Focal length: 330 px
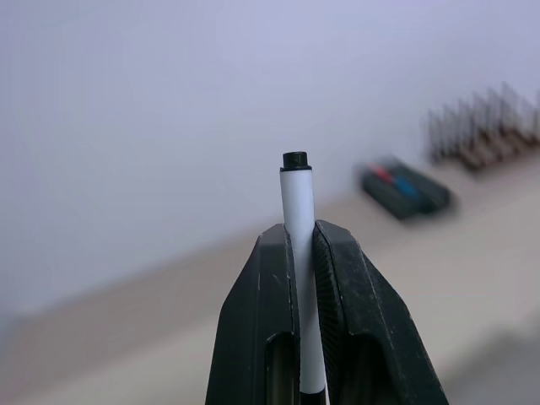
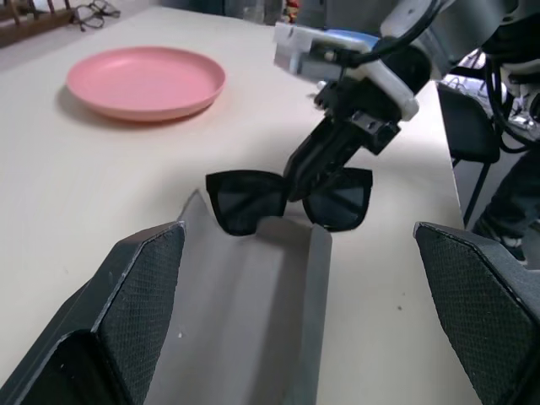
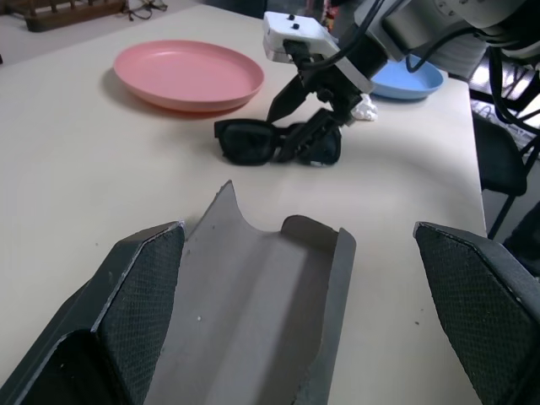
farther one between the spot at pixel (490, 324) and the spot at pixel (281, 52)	the spot at pixel (281, 52)
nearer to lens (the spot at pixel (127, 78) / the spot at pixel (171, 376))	the spot at pixel (171, 376)
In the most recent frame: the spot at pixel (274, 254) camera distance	10.1 inches
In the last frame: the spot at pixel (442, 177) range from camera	14.7 inches
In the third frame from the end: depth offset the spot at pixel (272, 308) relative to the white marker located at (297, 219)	-1.2 inches
